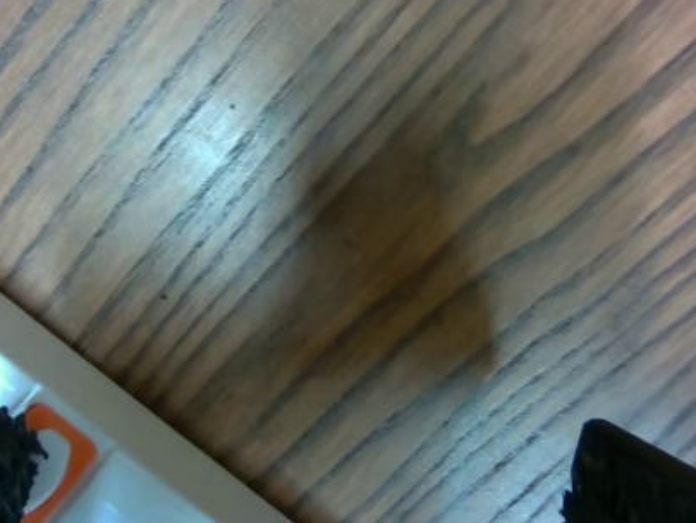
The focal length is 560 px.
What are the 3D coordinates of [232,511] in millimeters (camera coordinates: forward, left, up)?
(113, 24, -51)

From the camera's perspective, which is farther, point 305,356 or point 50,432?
point 305,356

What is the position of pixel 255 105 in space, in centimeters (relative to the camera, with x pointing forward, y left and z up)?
(11.2, 1.9, 3.2)

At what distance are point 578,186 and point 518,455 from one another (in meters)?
0.060

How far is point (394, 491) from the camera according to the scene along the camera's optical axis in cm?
12.8

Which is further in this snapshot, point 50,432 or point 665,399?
point 665,399

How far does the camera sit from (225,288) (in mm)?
118

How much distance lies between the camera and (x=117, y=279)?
117mm

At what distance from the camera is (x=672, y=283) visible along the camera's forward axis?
0.123m

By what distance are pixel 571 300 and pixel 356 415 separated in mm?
52

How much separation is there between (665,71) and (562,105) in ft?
0.070

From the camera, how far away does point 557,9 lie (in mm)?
112

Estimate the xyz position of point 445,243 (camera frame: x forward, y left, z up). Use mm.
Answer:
(119, -20, 4)

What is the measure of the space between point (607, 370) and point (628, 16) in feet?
0.240

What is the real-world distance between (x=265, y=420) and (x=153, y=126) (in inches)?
2.67

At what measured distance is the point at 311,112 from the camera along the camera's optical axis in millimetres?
113

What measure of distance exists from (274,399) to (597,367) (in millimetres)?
70

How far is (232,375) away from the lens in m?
0.122

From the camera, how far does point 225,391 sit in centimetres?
12.2

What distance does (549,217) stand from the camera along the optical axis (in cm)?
11.9
